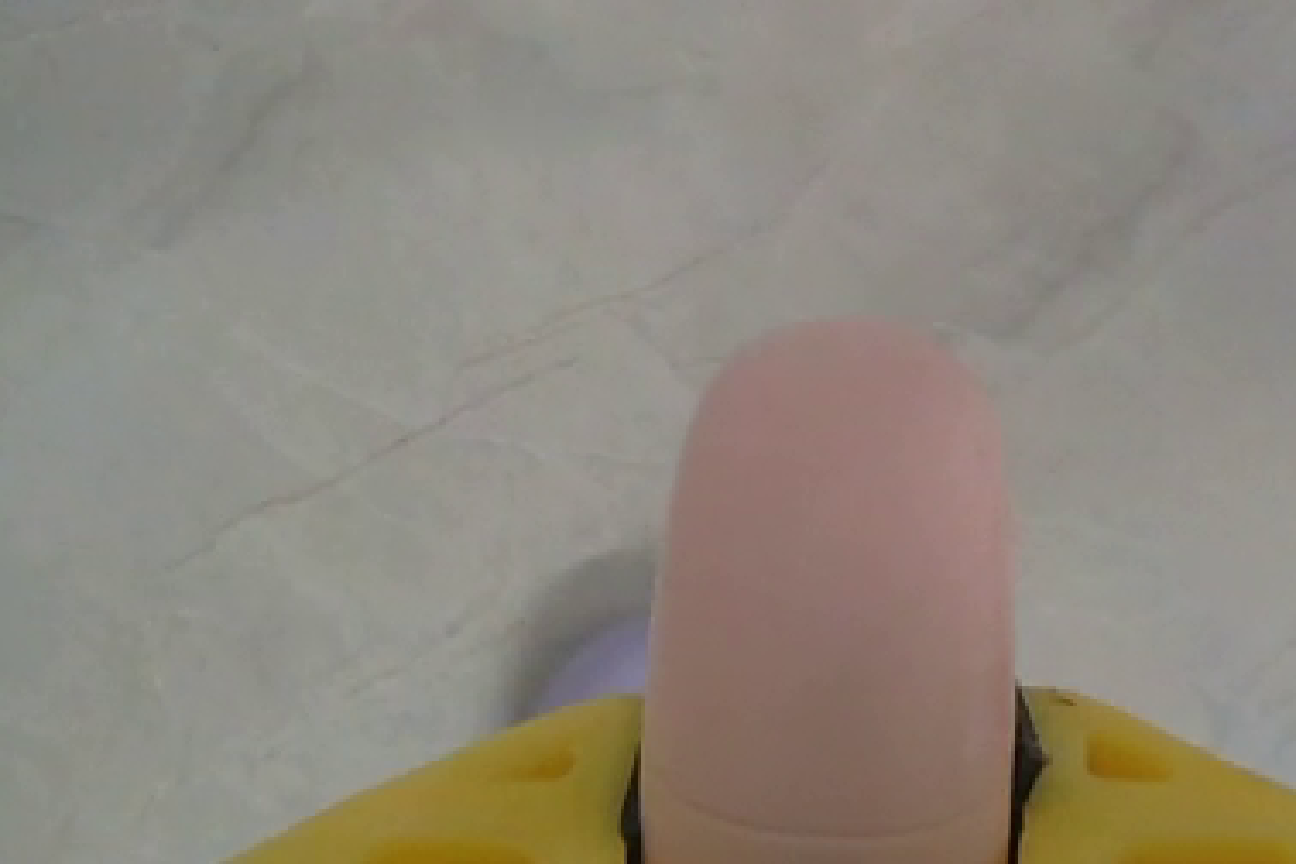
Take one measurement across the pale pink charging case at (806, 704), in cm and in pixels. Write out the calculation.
True size ≈ 1.9 cm
Edge pixels: (646, 704), (1013, 704)
Apparent size = 1013 - 646 = 367 px
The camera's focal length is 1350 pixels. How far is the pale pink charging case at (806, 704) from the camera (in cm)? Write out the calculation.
Distance = focal length * true size / apparent size = 1350 * 1.9 / 367 = 7.0 cm
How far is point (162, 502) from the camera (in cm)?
20.1
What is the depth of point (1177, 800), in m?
0.07
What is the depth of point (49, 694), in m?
0.19
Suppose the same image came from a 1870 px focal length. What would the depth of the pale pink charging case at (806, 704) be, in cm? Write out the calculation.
Distance = focal length * true size / apparent size = 1870 * 1.9 / 367 = 9.7 cm
